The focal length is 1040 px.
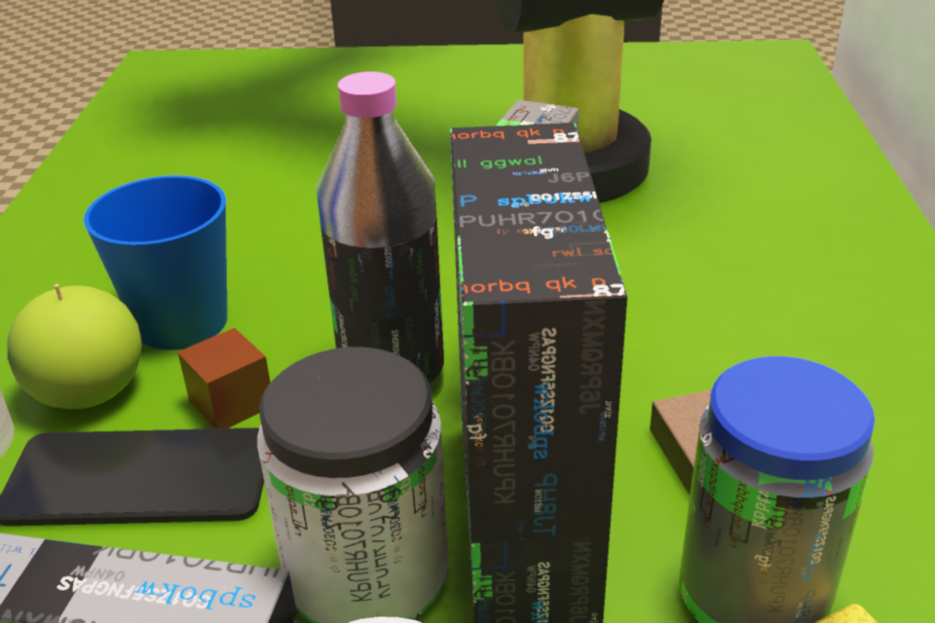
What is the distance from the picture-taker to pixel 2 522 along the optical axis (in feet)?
1.87

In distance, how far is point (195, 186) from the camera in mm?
706

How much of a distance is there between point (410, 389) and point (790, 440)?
0.17 m

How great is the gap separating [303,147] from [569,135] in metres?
0.49

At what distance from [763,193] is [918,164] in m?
0.17

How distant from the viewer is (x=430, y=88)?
3.437 ft

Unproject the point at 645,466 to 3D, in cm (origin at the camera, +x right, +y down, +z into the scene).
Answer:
(10.2, 8.9, 59.7)

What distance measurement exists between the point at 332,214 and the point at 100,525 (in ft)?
0.70

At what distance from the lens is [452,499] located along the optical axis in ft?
1.90

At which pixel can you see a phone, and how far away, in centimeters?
(134, 477), 58.9 centimeters

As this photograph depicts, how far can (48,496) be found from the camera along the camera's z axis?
0.58 metres

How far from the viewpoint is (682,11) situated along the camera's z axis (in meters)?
3.35

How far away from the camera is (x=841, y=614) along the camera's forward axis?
0.48 m

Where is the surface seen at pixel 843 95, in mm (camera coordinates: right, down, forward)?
(364, -209, 1005)

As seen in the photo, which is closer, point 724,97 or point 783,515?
point 783,515

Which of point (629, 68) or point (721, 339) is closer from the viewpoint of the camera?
point (721, 339)

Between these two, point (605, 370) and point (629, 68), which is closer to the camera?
point (605, 370)

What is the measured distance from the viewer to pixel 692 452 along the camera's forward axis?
0.57 metres

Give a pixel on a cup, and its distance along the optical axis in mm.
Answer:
(167, 270), 653 mm
